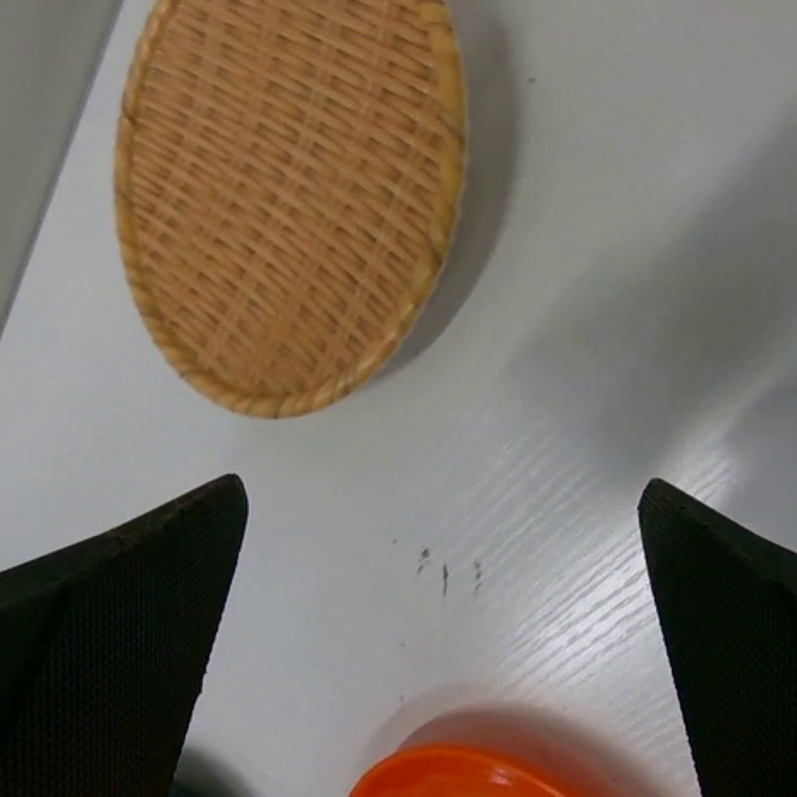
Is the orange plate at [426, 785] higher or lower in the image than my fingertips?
lower
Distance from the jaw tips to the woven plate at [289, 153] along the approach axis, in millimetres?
149 millimetres
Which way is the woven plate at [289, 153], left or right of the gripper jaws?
left
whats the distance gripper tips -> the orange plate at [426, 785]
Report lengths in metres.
0.14 metres
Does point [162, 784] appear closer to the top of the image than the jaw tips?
no
